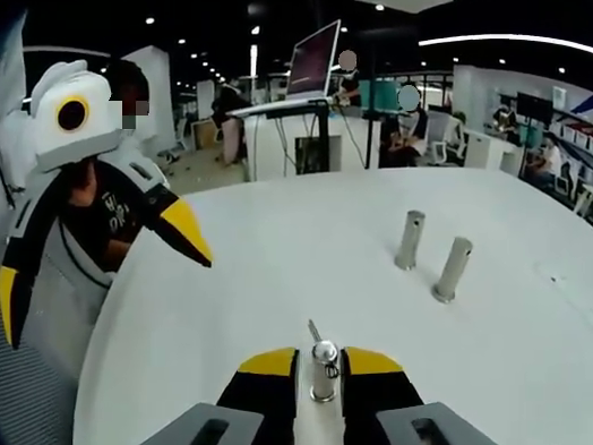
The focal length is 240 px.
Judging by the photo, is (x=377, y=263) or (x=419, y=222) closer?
(x=419, y=222)

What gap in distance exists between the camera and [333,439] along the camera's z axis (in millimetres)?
103

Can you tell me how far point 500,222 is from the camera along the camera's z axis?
333 mm

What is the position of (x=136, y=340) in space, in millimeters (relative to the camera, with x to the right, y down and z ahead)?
(-156, 108, 172)

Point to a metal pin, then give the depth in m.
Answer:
(325, 383), 0.113 m

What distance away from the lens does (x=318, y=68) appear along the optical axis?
1.928 feet

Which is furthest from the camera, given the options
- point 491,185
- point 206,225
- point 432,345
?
point 491,185

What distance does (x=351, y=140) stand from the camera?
202.7 centimetres

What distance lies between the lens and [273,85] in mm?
4664

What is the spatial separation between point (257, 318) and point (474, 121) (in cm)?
588.7

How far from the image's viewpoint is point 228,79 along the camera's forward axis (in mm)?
4334

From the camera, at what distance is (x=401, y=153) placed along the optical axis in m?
2.170

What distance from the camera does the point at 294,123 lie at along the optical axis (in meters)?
1.857

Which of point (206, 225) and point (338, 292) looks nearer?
point (338, 292)

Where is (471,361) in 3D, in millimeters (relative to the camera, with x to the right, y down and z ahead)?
(144, 112, 133)

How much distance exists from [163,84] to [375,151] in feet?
12.819

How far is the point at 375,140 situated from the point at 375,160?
0.601 feet

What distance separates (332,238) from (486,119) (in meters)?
5.713
